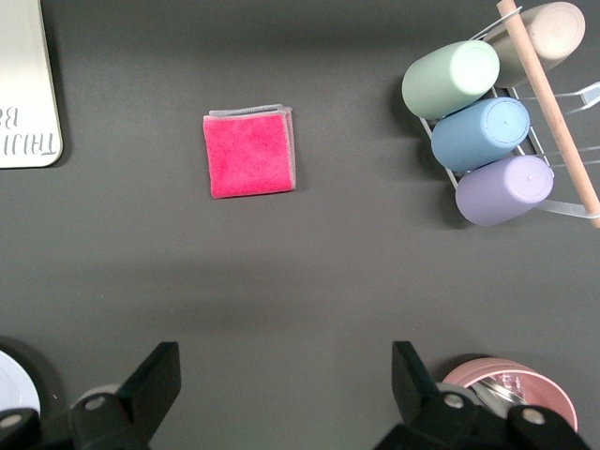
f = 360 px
What's the distance from my viewpoint to pixel (x=225, y=142)?
=> Depth: 50.3 cm.
how about pixel (x=211, y=246), is it farther than 96 cm from the camera
=> no
How far does the camera sit from pixel (x=370, y=278)?
=> Roughly 55.3 cm from the viewpoint.
How far from pixel (x=370, y=278) is pixel (x=339, y=103)?
=> Approximately 26.1 cm.
How far into the scene is pixel (x=339, y=103), counting from the camera?
=> Depth: 51.0 cm.
